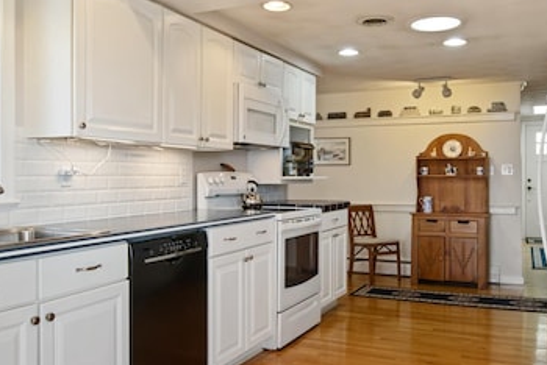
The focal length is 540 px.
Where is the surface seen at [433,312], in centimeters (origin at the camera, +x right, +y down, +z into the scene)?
(139, 113, 464)

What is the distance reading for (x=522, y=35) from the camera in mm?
4079

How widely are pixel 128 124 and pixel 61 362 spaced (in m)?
1.31

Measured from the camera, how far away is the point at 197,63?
350 cm

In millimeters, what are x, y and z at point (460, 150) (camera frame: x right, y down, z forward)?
(2132, -365, 6101)

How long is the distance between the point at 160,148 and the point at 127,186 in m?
0.38

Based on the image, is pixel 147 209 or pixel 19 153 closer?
pixel 19 153

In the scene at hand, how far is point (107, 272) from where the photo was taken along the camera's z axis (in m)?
2.27

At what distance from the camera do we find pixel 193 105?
11.3 feet

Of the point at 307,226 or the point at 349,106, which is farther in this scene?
the point at 349,106

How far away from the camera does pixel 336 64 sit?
517 cm

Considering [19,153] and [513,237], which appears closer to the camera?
[19,153]

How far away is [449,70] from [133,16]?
346cm

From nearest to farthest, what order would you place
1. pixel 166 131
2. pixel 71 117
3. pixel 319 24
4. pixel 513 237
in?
pixel 71 117
pixel 166 131
pixel 319 24
pixel 513 237

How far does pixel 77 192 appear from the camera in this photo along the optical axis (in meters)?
2.97

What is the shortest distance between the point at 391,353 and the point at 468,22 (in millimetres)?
2357

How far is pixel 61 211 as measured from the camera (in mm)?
2866

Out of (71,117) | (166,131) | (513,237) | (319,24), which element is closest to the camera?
(71,117)

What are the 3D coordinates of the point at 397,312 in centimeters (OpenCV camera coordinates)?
(108, 113, 466)

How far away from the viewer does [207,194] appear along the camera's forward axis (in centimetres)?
393

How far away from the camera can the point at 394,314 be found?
4.60 metres

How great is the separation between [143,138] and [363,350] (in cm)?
202

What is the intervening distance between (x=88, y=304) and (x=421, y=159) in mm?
4819
